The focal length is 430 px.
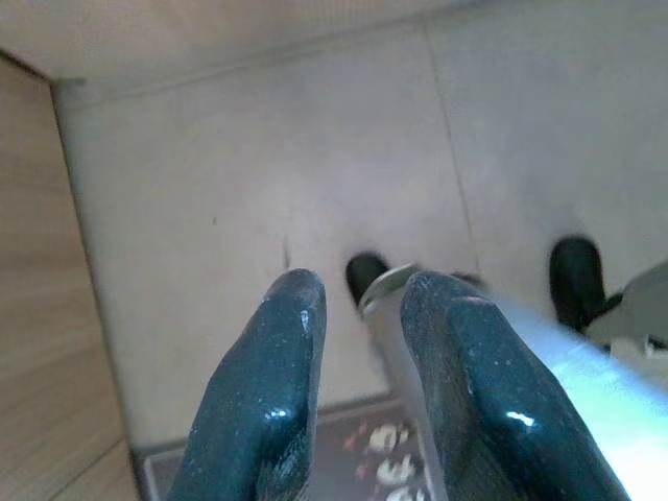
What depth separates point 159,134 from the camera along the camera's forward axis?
64.8cm

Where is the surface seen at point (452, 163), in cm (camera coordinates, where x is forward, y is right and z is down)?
(62.6, 17.4, -13.3)

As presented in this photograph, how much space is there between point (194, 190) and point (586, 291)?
1.967 feet

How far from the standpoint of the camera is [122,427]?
2.111ft

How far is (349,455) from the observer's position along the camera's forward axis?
0.655 metres

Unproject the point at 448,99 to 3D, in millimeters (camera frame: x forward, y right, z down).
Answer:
(618, 166, -226)

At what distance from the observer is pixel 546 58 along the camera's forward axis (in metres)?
0.607

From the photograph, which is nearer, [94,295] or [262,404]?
[262,404]

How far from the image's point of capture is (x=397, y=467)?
652 millimetres

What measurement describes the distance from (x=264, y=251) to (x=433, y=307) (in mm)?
582

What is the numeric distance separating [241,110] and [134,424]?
520 mm

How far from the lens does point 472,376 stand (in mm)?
62

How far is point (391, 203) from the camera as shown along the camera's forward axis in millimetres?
633

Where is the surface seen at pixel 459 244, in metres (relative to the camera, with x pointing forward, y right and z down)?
(0.633, 0.187, -0.011)

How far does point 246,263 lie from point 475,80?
44.1cm

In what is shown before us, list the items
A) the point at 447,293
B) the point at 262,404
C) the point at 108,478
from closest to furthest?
the point at 262,404 < the point at 447,293 < the point at 108,478

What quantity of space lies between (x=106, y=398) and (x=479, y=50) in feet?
2.468

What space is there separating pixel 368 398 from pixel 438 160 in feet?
1.250

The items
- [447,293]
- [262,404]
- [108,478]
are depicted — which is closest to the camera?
[262,404]

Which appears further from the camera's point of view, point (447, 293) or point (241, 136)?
point (241, 136)

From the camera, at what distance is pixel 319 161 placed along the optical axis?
63.5 centimetres

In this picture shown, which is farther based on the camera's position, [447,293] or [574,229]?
[574,229]

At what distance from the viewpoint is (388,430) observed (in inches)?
25.67
